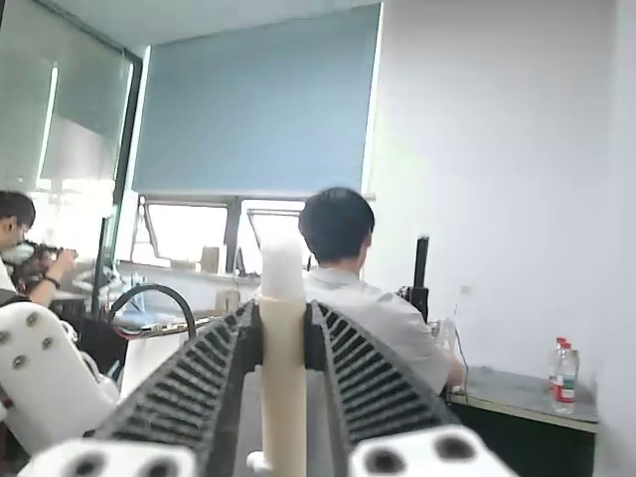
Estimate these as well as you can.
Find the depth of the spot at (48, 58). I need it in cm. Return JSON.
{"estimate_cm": 314.1}
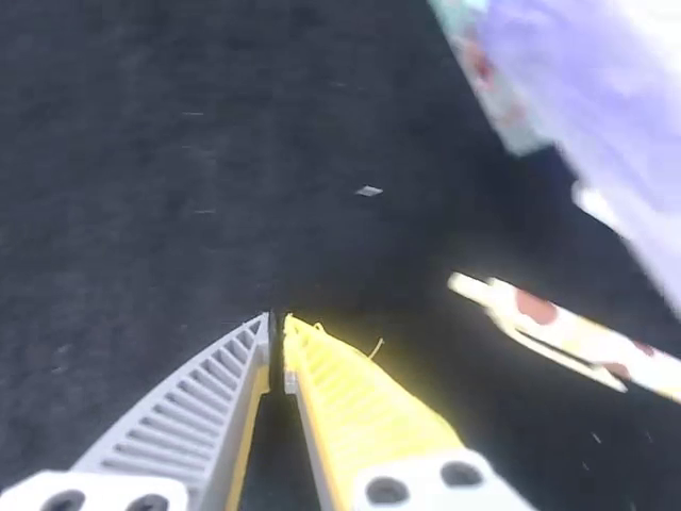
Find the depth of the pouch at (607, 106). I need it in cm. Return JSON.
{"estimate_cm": 15.4}
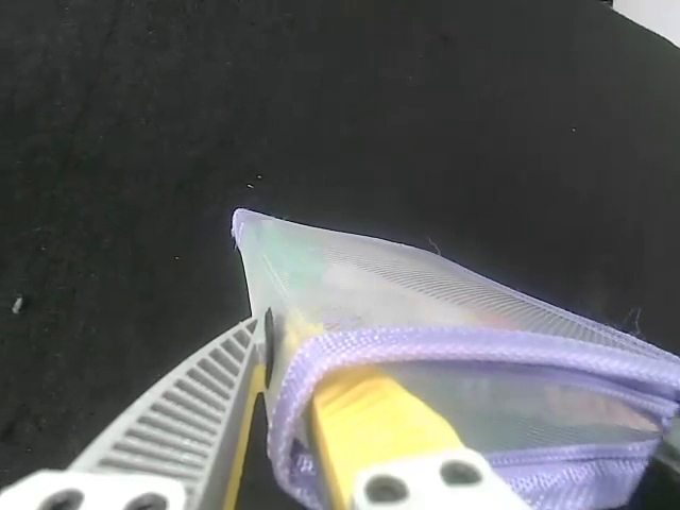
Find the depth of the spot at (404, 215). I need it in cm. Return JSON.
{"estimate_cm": 31.2}
